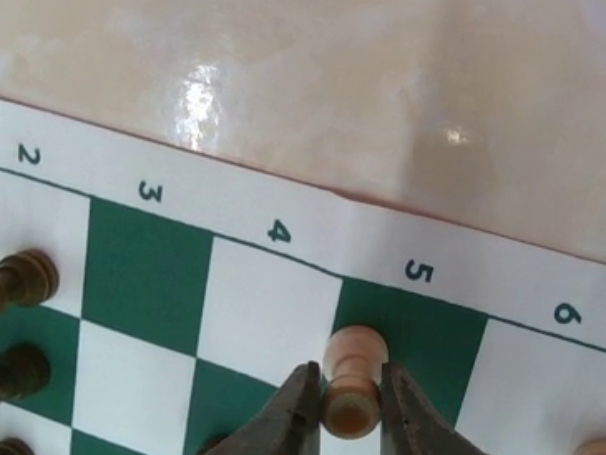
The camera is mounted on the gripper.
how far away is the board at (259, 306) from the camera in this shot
17.3 centimeters
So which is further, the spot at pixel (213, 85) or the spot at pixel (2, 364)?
The spot at pixel (2, 364)
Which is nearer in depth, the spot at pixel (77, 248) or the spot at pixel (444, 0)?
The spot at pixel (444, 0)
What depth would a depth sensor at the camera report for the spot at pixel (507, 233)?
14.9 centimeters
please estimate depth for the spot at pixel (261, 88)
16.2 centimeters
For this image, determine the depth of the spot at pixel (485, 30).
14.3 centimeters
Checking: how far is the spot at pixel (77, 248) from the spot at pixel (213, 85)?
6.2 centimeters
